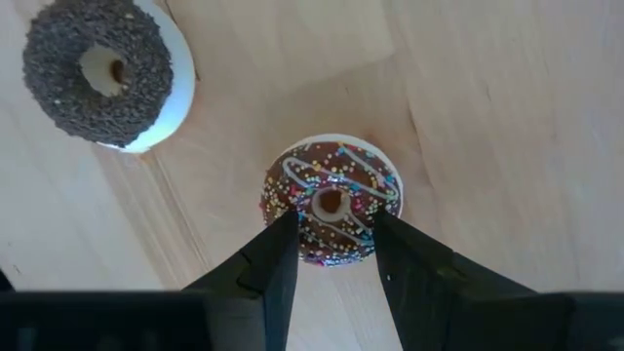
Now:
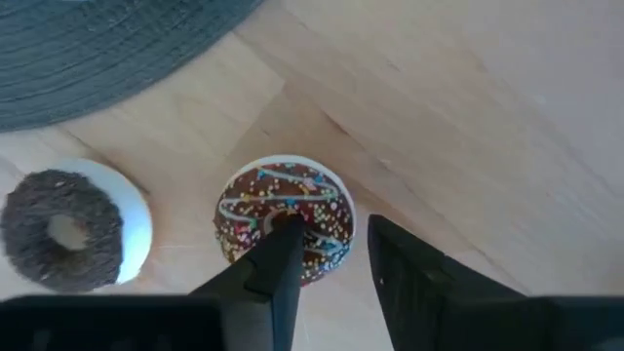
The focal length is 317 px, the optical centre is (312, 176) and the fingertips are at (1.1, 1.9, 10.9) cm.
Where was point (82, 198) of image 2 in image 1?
[145, 45]
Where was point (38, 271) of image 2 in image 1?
[51, 92]
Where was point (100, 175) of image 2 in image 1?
[169, 34]
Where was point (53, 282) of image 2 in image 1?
[62, 111]
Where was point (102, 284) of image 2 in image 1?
[111, 142]
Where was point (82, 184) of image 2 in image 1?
[151, 31]
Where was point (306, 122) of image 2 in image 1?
[388, 101]
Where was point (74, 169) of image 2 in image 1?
[149, 11]
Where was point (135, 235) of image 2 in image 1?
[171, 112]
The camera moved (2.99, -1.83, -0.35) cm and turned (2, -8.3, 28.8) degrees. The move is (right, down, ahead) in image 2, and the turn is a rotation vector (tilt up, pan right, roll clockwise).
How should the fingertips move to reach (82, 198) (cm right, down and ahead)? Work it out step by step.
Same point in image 1: (145, 45)
Lens distortion: small
Without the rotation = (145, 45) rotated by (-2, 8.3, -28.8) degrees = (164, 144)
Shift in x = 164 - 82 = 82 px
Pixels from centre = 164 - 312 = -148 px
Depth = (focal length * move right - pixels from centre * move ahead) / shift = (317 * 2.99 - (-148) * (-0.35)) / 82 = (947.83 - 51.8) / 82 = 896.03 / 82 = 10.9 cm
Right of the camera = (x - centre x) * depth / focal length = (82 - 312) * 10.9 / 317 = -7.9 cm
Down from the camera = (y - centre y) * depth / focal length = (198 - 176) * 10.9 / 317 = 0.8 cm
Offset = (right, down, depth) - fingertips = (-7.9, 0.8, 10.9) - (1.1, 1.9, 10.9) = (-9.0, -1.1, 0.0) cm
Would the fingertips close on that exact spot? no
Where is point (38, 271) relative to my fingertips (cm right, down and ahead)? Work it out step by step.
Same point in image 1: (51, 92)
Lens distortion: small
Without the rotation = (51, 92) rotated by (-2, 8.3, -28.8) degrees = (115, 222)
Shift in x = 115 - 38 = 77 px
Pixels from centre = 115 - 312 = -197 px
Depth = (focal length * move right - pixels from centre * move ahead) / shift = (317 * 2.99 - (-197) * (-0.35)) / 77 = (947.83 - 68.95) / 77 = 878.88 / 77 = 11.4 cm
Right of the camera = (x - centre x) * depth / focal length = (38 - 312) * 11.4 / 317 = -9.9 cm
Down from the camera = (y - centre y) * depth / focal length = (271 - 176) * 11.4 / 317 = 3.4 cm
Offset = (right, down, depth) - fingertips = (-9.9, 3.4, 11.4) - (1.1, 1.9, 10.9) = (-11.0, 1.5, 0.5) cm
Would the fingertips close on that exact spot? no
